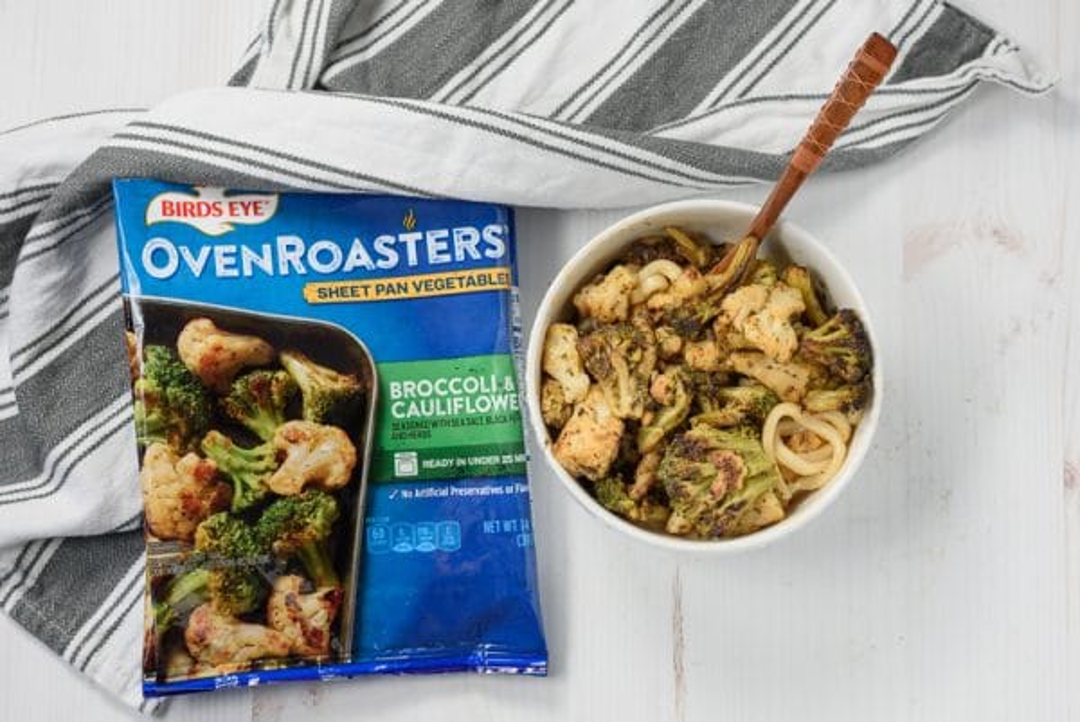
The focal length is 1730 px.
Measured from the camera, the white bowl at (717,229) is 83.0 cm away.
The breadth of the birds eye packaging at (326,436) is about 20.0 cm.
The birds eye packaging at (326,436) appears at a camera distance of 88.5 cm.
